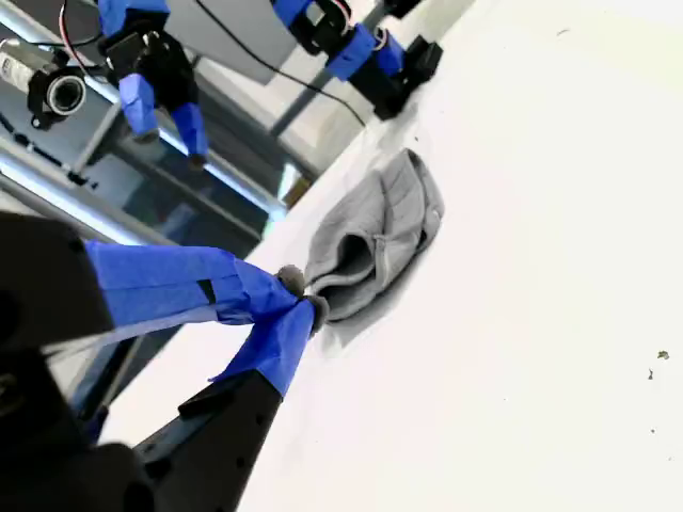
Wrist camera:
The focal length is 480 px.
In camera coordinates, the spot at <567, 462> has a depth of 7.0 in.
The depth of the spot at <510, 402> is 8.3 in.
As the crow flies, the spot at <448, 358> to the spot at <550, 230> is 3.3 in.
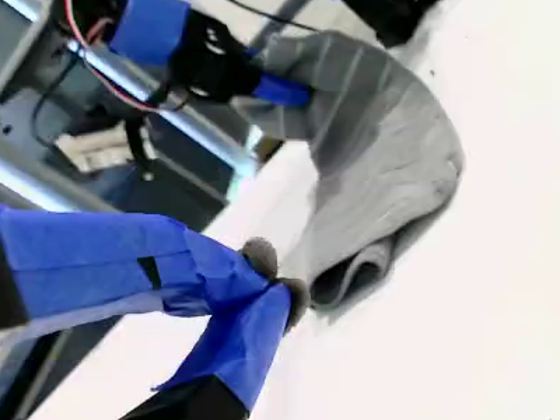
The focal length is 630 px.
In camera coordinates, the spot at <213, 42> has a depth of 18.1 in.
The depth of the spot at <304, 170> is 21.4 in.
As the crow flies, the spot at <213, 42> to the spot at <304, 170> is 5.4 in.
